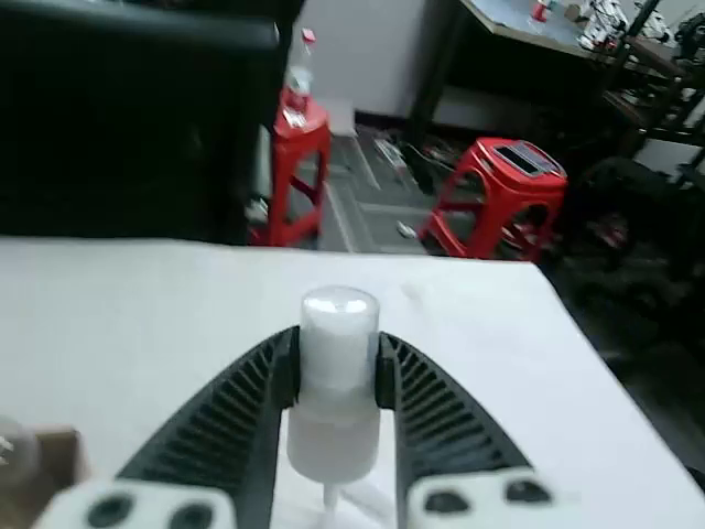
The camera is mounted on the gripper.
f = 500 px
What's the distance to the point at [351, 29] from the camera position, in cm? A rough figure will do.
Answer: 219 cm
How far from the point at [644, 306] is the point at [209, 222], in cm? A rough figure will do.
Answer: 169 cm
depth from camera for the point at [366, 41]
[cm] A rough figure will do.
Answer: 223 cm
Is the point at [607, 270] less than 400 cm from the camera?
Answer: Yep
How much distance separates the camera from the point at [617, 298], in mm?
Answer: 1856 mm
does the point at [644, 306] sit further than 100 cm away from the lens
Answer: Yep
